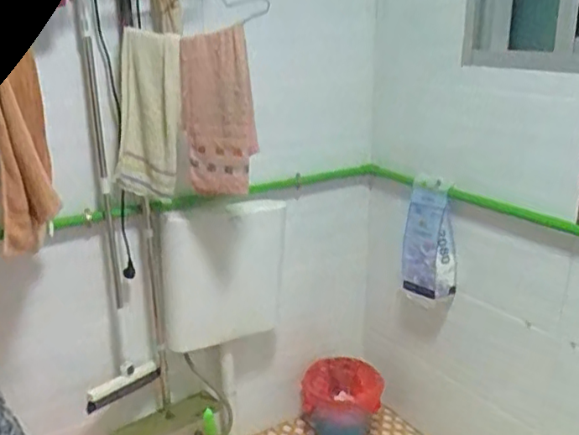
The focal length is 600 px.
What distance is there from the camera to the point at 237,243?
1.716 meters

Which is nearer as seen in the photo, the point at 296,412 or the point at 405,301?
the point at 405,301

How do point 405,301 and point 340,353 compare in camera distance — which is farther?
point 340,353

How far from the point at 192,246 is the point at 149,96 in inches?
16.52

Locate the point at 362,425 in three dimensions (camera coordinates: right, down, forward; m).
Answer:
(0.245, 0.694, 2.000)

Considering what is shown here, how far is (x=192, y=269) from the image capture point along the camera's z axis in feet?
5.402

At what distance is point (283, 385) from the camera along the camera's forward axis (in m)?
2.041

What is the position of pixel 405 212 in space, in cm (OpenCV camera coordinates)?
(36.0, -1.4, 185.2)

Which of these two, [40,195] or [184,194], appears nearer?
[40,195]

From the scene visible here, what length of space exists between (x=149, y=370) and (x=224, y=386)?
10.54 inches

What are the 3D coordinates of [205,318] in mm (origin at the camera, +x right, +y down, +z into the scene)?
(-238, 285, 1687)

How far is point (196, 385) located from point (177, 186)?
2.146 feet

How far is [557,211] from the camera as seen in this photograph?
4.757 feet

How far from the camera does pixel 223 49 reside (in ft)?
4.393

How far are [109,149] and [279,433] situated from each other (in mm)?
1124

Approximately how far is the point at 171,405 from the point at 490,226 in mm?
1050

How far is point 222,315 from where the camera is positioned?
1.719 m

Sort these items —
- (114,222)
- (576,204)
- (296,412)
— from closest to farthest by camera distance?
(576,204)
(114,222)
(296,412)

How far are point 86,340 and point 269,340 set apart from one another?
0.578 meters

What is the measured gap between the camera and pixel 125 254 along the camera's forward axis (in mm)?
1589

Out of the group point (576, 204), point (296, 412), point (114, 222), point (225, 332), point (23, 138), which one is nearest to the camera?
point (23, 138)

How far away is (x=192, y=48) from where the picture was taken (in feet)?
4.518

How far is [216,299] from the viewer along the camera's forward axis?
168.1cm
